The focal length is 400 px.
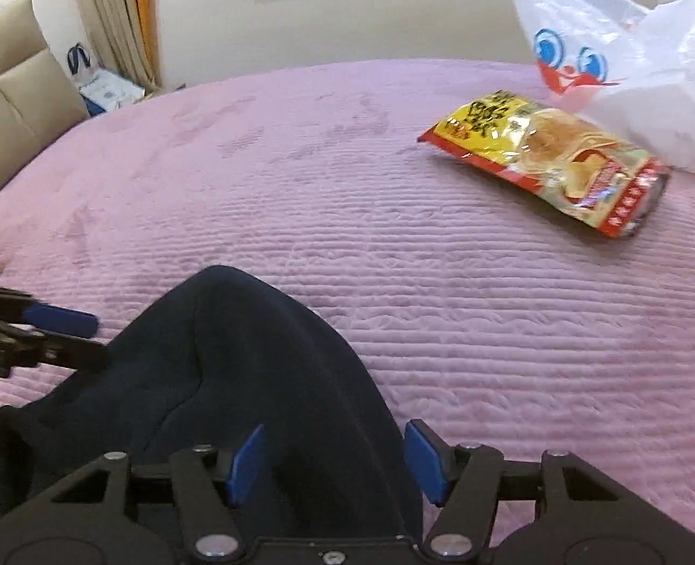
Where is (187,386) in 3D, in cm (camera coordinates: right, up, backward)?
(-8.7, -5.5, -19.9)

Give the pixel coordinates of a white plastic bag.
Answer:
(654,81)

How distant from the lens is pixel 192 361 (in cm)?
20.7

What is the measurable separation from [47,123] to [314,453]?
1414mm

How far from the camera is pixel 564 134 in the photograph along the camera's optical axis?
32.1cm

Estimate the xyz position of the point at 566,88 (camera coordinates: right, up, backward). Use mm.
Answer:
(318, 295, -473)

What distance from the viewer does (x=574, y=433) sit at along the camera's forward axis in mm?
189

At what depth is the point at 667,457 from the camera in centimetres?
16.2

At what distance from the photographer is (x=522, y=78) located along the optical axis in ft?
2.21

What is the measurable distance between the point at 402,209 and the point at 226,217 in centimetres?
17.9

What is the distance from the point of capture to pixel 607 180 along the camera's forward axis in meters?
0.28

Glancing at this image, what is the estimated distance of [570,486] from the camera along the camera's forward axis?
71mm

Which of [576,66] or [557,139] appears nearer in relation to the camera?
[557,139]

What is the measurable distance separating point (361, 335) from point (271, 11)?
5.040 ft

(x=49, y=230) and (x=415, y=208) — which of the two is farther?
(x=49, y=230)

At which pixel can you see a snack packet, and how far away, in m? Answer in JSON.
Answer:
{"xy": [552, 167], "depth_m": 0.315}

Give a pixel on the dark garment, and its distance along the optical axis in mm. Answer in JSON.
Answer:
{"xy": [245, 386], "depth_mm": 188}

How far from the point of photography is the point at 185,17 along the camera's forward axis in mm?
1316

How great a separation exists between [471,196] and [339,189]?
13.3cm

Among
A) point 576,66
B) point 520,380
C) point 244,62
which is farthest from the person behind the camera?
point 244,62

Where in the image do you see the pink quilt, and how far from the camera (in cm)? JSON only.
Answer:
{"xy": [439, 333], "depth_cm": 25.5}
